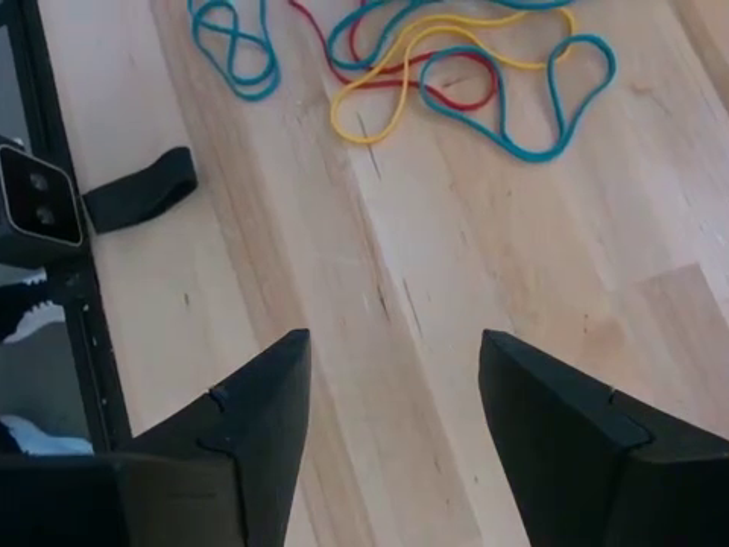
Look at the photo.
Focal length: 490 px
Is distance camera to the point at (x=394, y=134) smaller than 41cm?
Answer:
Yes.
Farther one, the point at (x=453, y=187) or the point at (x=296, y=398)?
Answer:
point at (x=453, y=187)
Can you measure the point at (x=453, y=187) to the point at (x=394, y=134), in centimeters? Leave out the unit.
Answer:
4.0
depth of the point at (x=275, y=66)
[centimeters] Leave out the unit.
Answer:
25.9
In this image, is the point at (x=538, y=166) over 30cm away from the camera?
Answer:
No.
how about the point at (x=178, y=394), is it farther than 10cm from the camera
Answer:
Yes.
Where along the depth axis is the point at (x=553, y=175), counting from the camera, in centimeters? Leave out the unit.
Answer:
23.7
